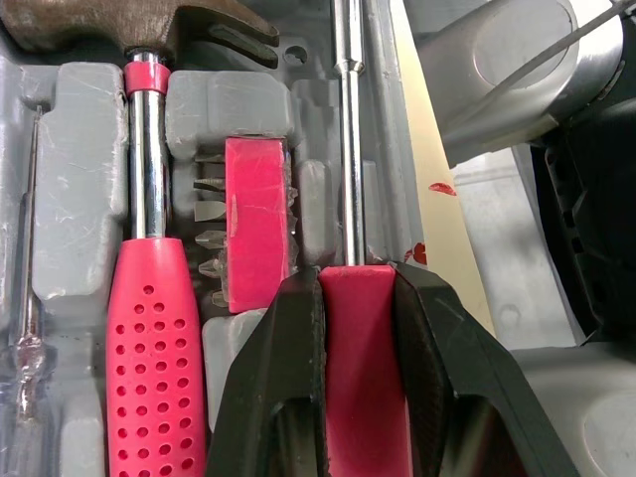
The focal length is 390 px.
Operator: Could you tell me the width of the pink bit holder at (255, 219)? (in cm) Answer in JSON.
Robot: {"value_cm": 1.5}
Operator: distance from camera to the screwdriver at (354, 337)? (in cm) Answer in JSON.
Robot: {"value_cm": 8.7}
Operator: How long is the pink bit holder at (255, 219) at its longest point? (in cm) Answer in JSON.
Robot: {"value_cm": 4.5}
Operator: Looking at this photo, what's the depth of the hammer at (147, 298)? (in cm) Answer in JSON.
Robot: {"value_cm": 9.0}
